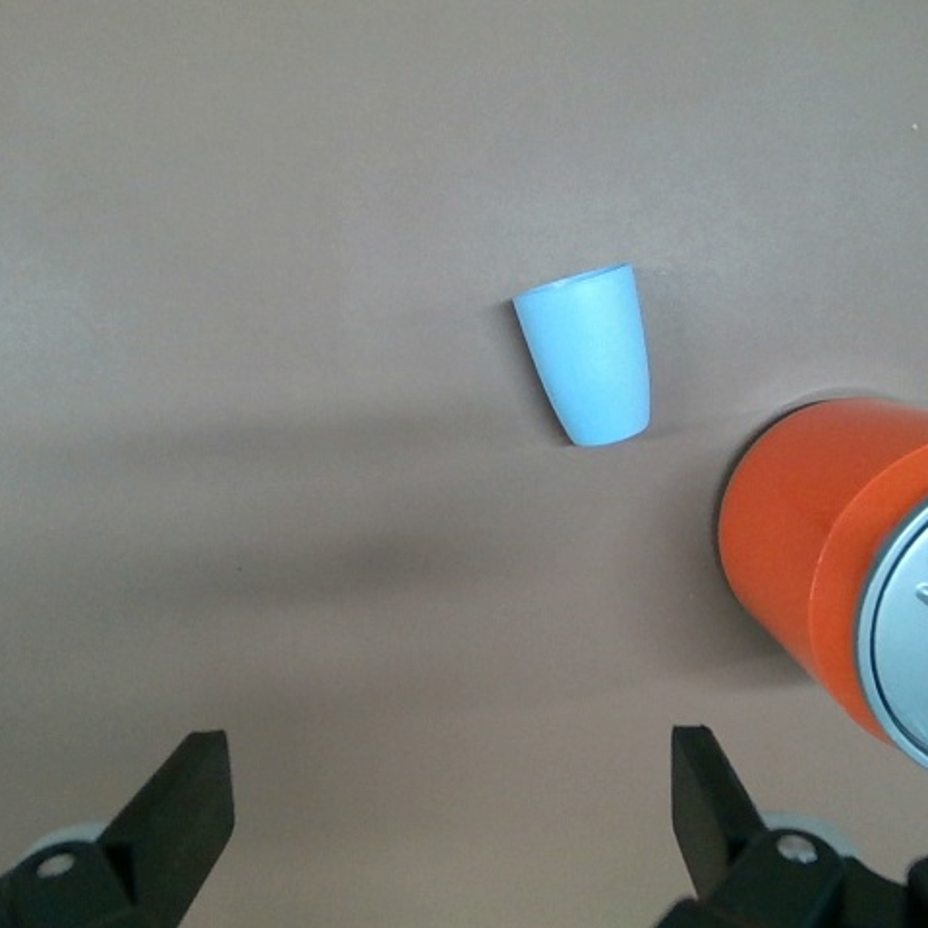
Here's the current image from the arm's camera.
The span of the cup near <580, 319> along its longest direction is 11.0 cm.
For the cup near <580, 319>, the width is 6.9 cm.
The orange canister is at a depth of 34.2 cm.
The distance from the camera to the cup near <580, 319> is 45.8 cm.
